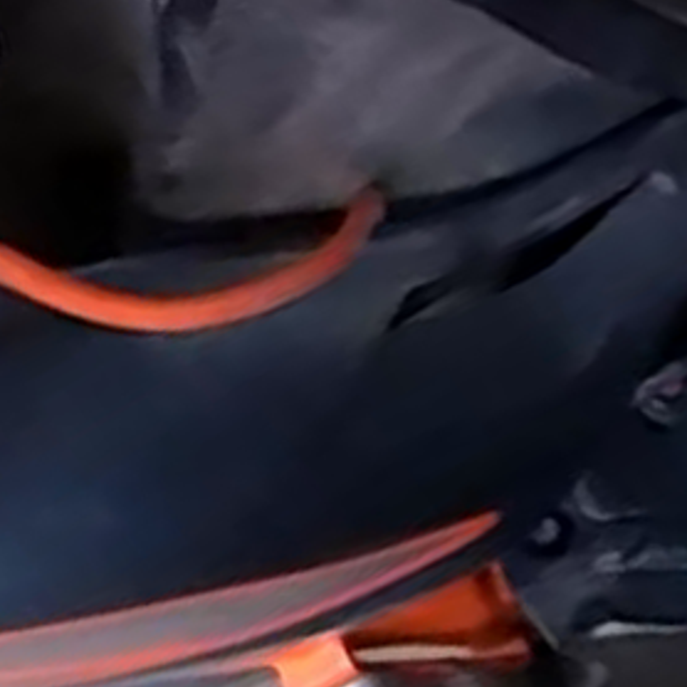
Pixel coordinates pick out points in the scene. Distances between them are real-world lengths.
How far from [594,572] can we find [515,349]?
0.165 metres

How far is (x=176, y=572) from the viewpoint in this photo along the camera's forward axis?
31.8cm

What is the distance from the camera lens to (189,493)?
0.314 metres

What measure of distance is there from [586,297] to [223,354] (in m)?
0.131

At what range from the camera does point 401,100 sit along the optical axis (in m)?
0.279

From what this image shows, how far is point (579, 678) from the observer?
561mm

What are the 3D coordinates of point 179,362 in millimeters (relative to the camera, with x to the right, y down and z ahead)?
(-28, 3, 298)

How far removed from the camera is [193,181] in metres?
0.274

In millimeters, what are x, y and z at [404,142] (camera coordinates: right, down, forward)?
(10, -35, 293)

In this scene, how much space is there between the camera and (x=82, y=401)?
289 mm

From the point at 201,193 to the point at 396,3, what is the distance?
0.164ft

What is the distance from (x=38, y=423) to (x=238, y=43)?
78 millimetres

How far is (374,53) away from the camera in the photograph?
0.853ft

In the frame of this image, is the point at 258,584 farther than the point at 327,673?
No

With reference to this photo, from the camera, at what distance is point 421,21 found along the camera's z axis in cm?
25.7

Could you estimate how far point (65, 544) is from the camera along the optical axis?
0.984ft

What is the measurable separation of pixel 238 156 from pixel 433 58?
35 mm

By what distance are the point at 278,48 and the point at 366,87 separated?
1.00 inches

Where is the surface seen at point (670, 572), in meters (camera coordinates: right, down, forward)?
(0.106, 0.074, 0.545)
